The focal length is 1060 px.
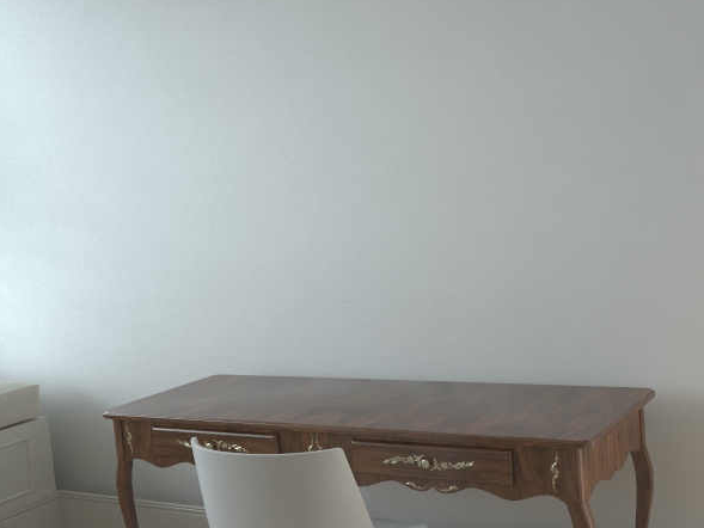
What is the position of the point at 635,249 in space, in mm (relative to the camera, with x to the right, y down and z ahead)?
(748, -39, 2818)

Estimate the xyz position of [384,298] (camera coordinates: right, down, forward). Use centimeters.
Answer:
(10, 10, 322)

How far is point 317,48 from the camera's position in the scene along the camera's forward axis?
3.24 m

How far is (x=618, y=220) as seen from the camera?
2.83 metres

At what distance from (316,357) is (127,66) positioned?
120cm

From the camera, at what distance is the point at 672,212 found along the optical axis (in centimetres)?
276

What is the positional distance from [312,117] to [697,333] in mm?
1304

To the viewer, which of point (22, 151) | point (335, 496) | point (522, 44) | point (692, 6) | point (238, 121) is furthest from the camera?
point (22, 151)

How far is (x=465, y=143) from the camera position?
3.03 meters

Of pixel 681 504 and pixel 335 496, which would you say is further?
pixel 681 504

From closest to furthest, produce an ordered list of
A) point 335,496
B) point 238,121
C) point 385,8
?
point 335,496, point 385,8, point 238,121

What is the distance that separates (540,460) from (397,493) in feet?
3.28

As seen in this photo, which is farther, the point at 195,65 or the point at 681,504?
the point at 195,65

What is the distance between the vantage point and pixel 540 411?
2.58m

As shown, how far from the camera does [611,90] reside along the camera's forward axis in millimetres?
2803

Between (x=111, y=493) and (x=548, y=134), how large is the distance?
212 cm

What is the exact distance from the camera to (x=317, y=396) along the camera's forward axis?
2985 mm

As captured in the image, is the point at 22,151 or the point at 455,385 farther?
the point at 22,151

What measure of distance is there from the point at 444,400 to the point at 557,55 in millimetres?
972

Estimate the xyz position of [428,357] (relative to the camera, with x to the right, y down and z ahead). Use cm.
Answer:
(23, 28, 317)

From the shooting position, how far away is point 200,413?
2876 millimetres

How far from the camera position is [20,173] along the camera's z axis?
3956 mm

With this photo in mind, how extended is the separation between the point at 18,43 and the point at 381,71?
1.52m
